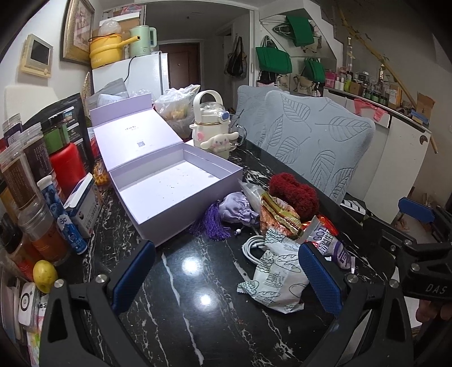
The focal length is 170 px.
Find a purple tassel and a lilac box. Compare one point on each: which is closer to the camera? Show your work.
Purple tassel: at (211, 224), depth ≈ 27.7 cm
Lilac box: at (165, 181), depth ≈ 40.2 cm
Comparison: 27.7 < 40.2
Answer: purple tassel
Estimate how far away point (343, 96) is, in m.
1.172
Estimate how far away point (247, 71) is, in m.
1.775
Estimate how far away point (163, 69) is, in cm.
86.8
